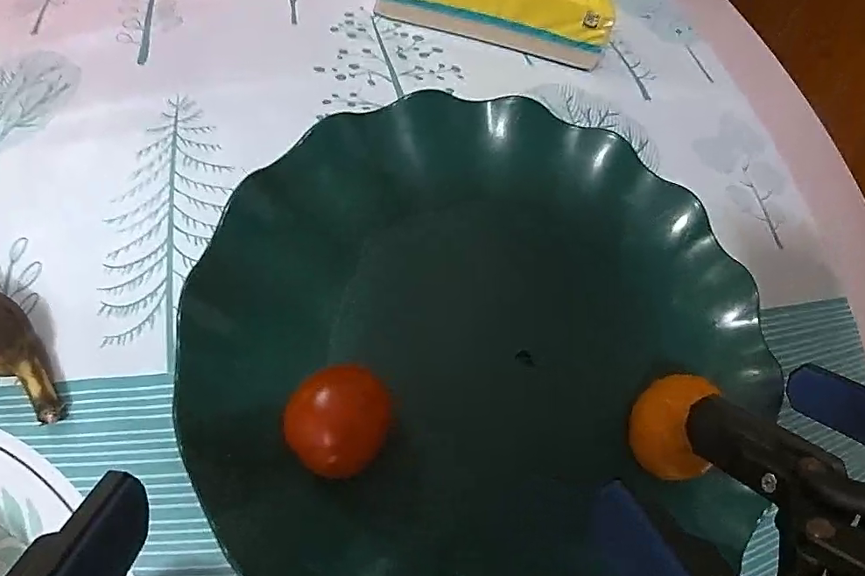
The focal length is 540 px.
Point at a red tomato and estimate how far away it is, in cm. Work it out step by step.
Position in the image: (338, 420)
Edges: (299, 460), (379, 380)
Size in pixels = sqrt((379 - 299)^2 + (460 - 380)^2) = 113 px
True size: about 3.5 cm
Distance = focal length * true size / size in pixels = 540 * 3.5 / 113 = 16.7 cm
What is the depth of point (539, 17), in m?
0.253
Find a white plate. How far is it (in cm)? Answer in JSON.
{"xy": [21, 503], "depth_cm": 16.4}
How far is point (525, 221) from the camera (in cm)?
22.2
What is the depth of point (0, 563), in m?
0.154
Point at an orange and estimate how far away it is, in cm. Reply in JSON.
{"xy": [664, 438], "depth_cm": 16.0}
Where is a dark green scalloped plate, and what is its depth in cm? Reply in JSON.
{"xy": [459, 188], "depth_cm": 22.3}
